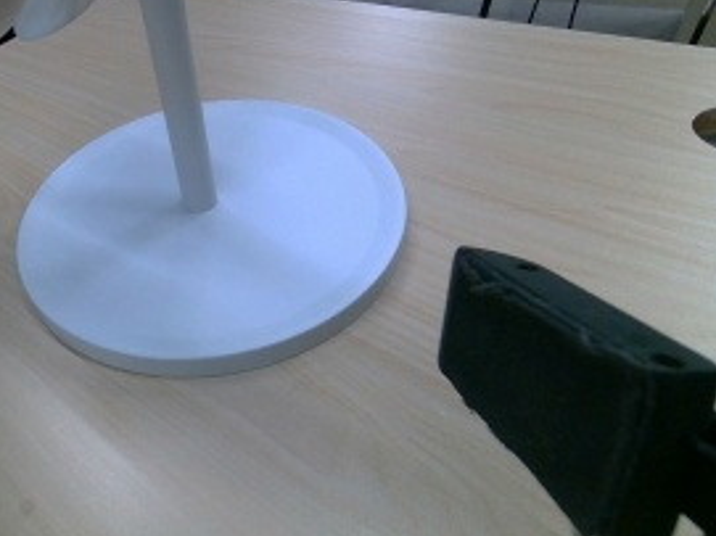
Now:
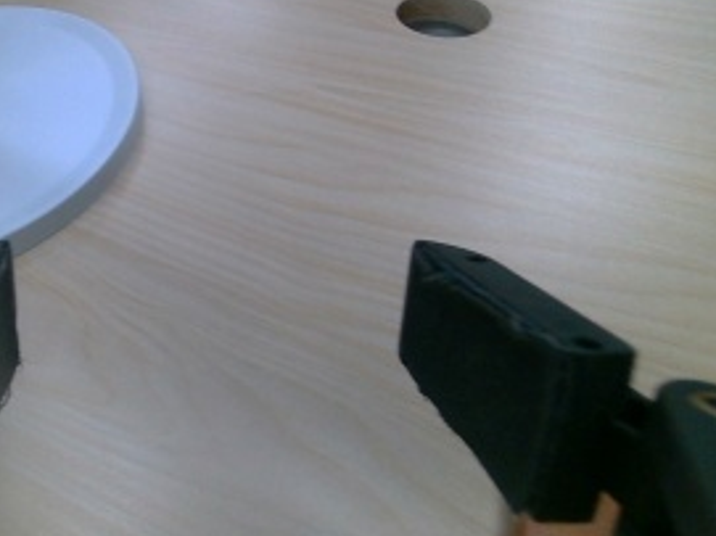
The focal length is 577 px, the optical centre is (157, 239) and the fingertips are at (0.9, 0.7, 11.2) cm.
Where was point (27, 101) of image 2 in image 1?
[290, 199]
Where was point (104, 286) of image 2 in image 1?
[389, 403]
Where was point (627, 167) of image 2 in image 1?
out of view
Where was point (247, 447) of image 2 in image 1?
out of view
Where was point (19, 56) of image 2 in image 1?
[276, 151]
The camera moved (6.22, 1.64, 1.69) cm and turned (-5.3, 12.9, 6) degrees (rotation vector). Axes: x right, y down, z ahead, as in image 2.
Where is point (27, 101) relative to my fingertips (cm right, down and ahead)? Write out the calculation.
Same point in image 1: (290, 199)
Lens distortion: small
Without the rotation = (290, 199) rotated by (5.3, -12.9, -6) degrees = (151, 140)
Parallax in x = 151 − 27 = 124 px
Pixels from centre = 151 − 157 = -6 px
Depth = (focal length × move right − pixels from centre × move ahead) / parallax = (577 × 6.22 − (-6) × 1.69) / 124 = (3588.94 − (-10.14)) / 124 = 3599.08 / 124 = 29.0 cm
Right of the camera = (x − centre x) × depth / focal length = (27 − 157) × 29.0 / 577 = -6.5 cm
Down from the camera = (y − centre y) × depth / focal length = (101 − 239) × 29.0 / 577 = -6.9 cm
Offset = (right, down, depth) − fingertips = (-6.5, -6.9, 29.0) − (0.9, 0.7, 11.2) = (-7.4, -7.6, 17.8) cm
Is that point where the fingertips would close? no
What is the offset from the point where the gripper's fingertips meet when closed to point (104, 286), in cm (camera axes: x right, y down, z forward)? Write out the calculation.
Same point in image 1: (389, 403)
Lens distortion: small
Without the rotation = (389, 403) rotated by (5.3, -12.9, -6) degrees = (257, 322)
Parallax in x = 257 − 104 = 153 px
Pixels from centre = 257 − 157 = 100 px
Depth = (focal length × move right − pixels from centre × move ahead) / parallax = (577 × 6.22 − 100 × 1.69) / 153 = (3588.94 − 169) / 153 = 3419.94 / 153 = 22.4 cm
Right of the camera = (x − centre x) × depth / focal length = (104 − 157) × 22.4 / 577 = -2.1 cm
Down from the camera = (y − centre y) × depth / focal length = (286 − 239) × 22.4 / 577 = 1.8 cm
Offset = (right, down, depth) − fingertips = (-2.1, 1.8, 22.4) − (0.9, 0.7, 11.2) = (-3.0, 1.1, 11.2) cm
Is that point where the fingertips would close? no
